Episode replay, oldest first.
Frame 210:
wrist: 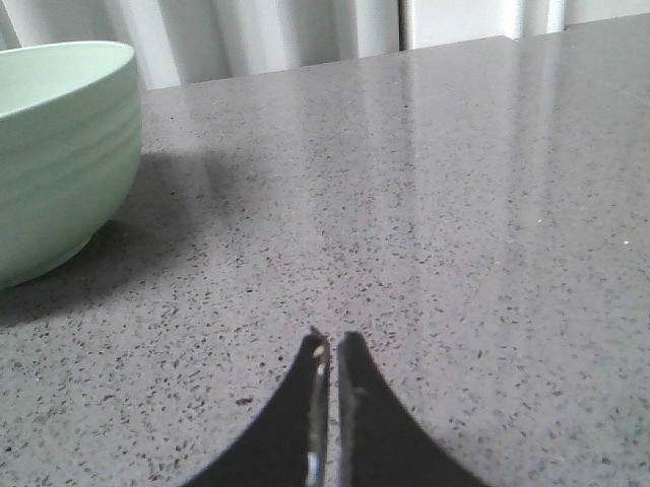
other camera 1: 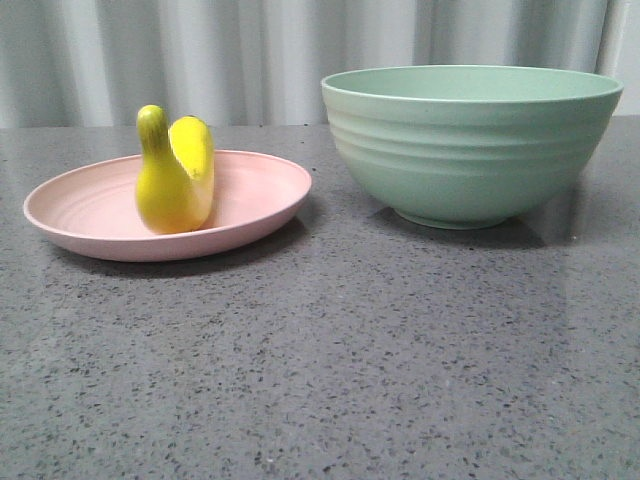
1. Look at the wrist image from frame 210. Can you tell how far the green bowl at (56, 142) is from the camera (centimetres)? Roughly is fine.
21
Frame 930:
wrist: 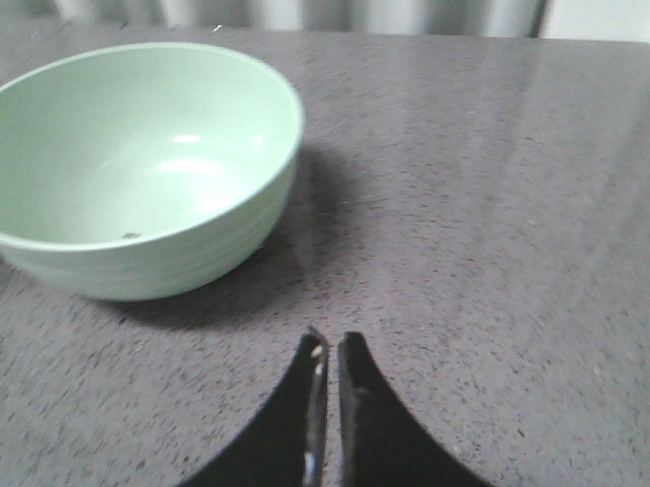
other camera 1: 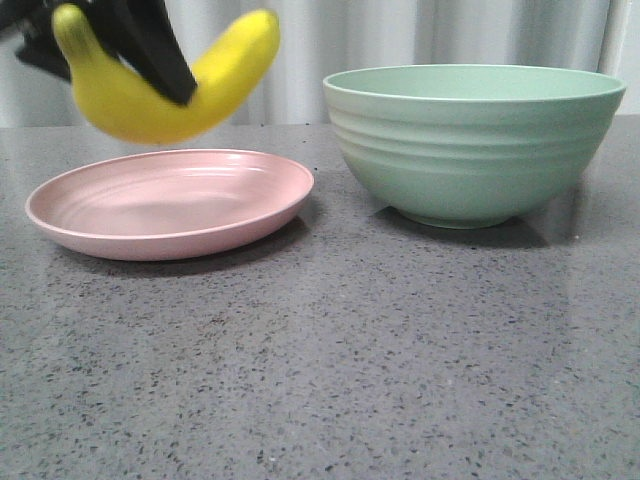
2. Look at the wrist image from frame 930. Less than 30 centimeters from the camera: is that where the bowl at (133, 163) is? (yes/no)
No
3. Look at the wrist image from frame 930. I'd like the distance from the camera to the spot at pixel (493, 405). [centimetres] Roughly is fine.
27
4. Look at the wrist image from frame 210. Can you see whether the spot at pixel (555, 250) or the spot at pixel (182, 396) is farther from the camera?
spot at pixel (555, 250)
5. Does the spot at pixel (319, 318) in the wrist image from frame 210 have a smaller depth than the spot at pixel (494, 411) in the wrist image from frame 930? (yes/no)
Yes
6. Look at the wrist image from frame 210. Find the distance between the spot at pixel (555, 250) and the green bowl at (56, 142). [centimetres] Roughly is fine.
23
